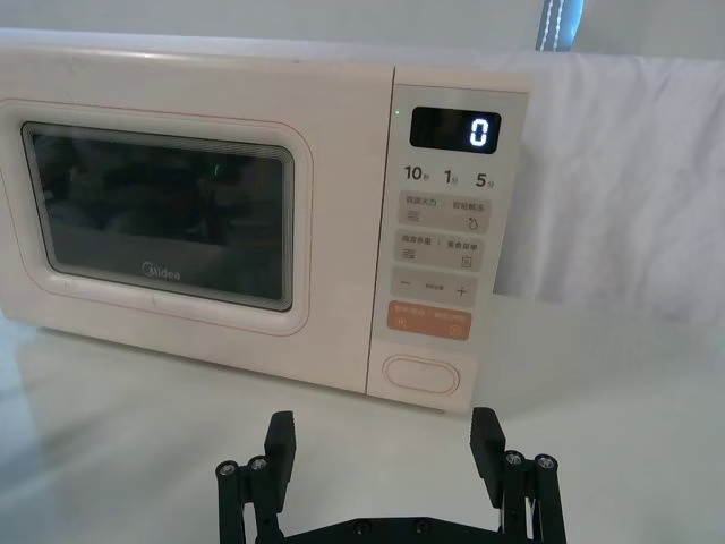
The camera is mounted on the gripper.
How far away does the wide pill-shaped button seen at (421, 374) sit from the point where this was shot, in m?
approx. 0.337 meters
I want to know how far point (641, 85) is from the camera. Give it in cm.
approx. 54.5 centimeters
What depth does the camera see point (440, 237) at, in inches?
approx. 11.7 inches
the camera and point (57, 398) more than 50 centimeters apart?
no
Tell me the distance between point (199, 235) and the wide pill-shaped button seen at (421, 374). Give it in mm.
approx. 201 millimeters
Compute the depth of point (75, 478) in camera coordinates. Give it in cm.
approx. 27.8 centimeters
